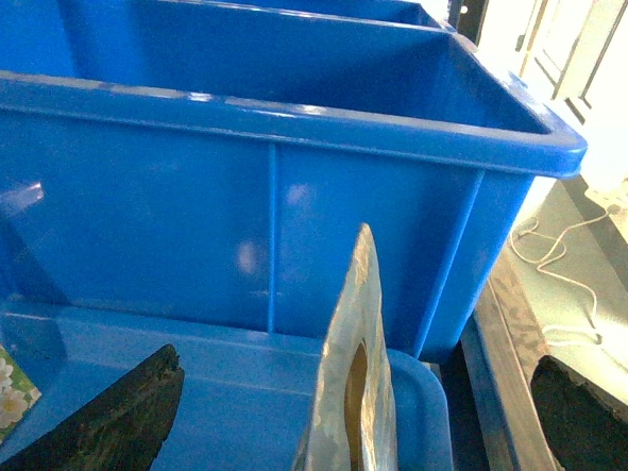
- Is the blue bin at (182,160) beyond where the jaws end up after a 20 centimeters advance along their pointing direction? True or false?
- false
- My fingers need to get to the glossy flower-printed gift bag at (3,392). Left or right, up or down, forward or back, by how much each?
- left 18.8 centimeters, down 11.1 centimeters, forward 8.8 centimeters
- the move, not forward, that aims the claw at the blue bin at (182,160)?
- left 7.7 centimeters, up 1.2 centimeters
